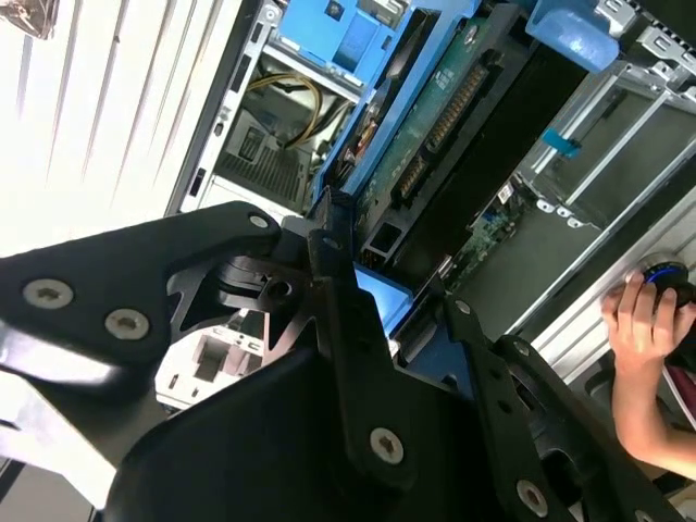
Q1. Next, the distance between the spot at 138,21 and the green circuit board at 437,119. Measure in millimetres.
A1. Roughly 439 millimetres.

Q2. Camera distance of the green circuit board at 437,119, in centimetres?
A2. It's 11.7 centimetres away.

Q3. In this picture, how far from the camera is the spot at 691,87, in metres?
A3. Maybe 0.311 metres.

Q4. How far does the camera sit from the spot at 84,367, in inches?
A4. Estimated at 2.4 inches.

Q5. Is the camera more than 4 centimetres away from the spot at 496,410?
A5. yes

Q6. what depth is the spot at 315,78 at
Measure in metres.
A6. The depth is 0.300 metres.

